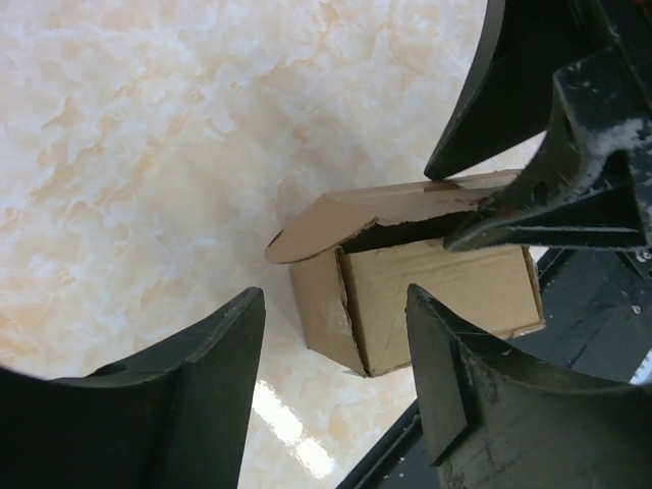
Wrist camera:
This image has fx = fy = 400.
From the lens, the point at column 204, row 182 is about 27.5 cm away.
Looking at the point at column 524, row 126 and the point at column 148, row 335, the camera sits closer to the point at column 524, row 126.
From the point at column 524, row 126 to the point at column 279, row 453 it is 24.0 cm.
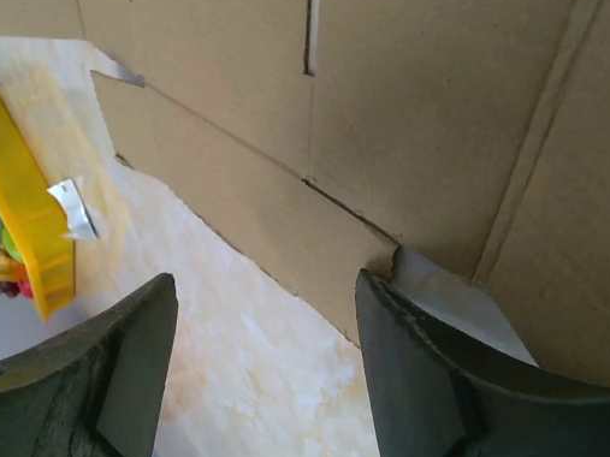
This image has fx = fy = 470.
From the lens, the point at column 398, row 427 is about 10.6 cm away.
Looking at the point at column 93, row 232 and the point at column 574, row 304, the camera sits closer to the point at column 574, row 304.
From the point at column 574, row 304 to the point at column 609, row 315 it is 0.6 cm.
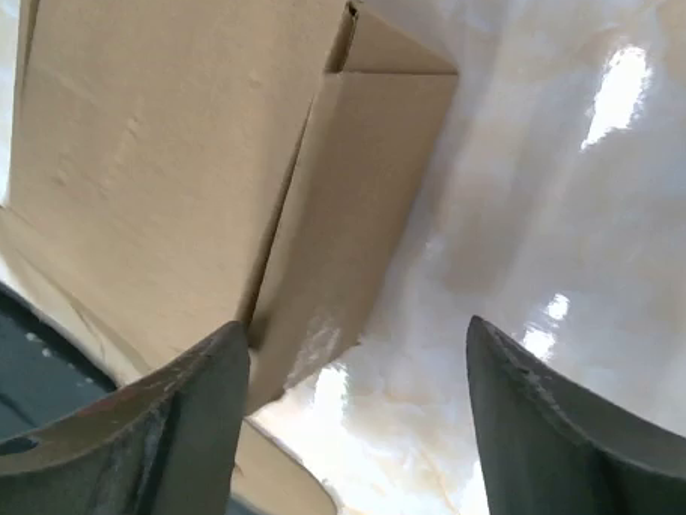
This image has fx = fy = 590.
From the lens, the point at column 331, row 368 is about 22.6 cm away.
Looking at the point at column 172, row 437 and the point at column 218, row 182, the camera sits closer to the point at column 172, row 437.
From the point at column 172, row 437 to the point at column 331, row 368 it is 13.8 cm.
